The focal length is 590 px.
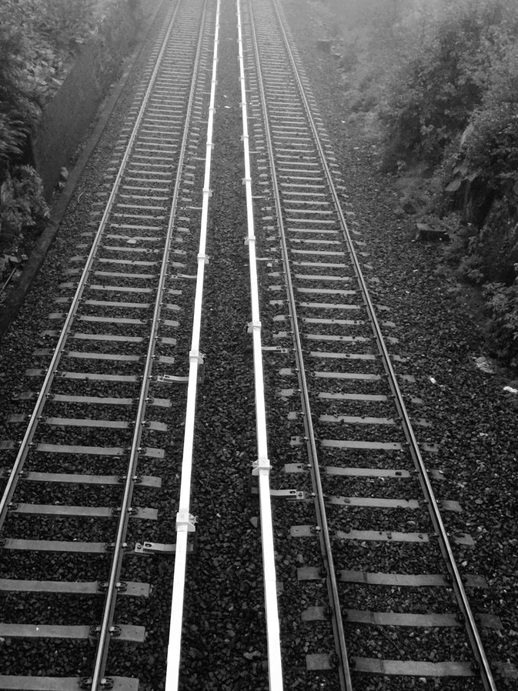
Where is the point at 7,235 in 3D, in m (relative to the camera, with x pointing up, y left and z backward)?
(2.15, 4.90, -11.36)

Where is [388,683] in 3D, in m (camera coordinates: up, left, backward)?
(-3.26, -1.24, -5.68)

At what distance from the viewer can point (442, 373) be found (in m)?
9.55

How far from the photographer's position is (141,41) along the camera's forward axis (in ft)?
74.2

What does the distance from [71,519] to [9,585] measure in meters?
0.97

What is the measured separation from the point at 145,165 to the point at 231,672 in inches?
469

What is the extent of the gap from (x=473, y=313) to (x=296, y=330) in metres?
3.56

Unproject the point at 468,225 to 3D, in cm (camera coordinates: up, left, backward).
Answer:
(257, -449, -1279)

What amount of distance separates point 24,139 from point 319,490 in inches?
375

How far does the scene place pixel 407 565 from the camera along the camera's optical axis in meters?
6.73

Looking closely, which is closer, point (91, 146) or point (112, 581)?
point (112, 581)

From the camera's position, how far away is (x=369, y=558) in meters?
6.74

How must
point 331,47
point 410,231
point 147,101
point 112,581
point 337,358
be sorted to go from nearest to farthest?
point 112,581, point 337,358, point 410,231, point 147,101, point 331,47

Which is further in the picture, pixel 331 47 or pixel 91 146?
pixel 331 47

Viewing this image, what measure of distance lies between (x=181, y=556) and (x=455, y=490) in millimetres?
3670

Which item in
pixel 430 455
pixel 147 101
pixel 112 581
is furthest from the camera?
pixel 147 101

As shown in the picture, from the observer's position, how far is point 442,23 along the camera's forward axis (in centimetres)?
1583

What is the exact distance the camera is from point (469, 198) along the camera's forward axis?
42.6ft

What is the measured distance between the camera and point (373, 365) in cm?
945

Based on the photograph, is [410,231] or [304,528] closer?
[304,528]

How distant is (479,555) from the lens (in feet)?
22.6

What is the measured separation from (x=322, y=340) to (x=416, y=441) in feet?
8.01

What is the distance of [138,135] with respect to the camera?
15889 millimetres
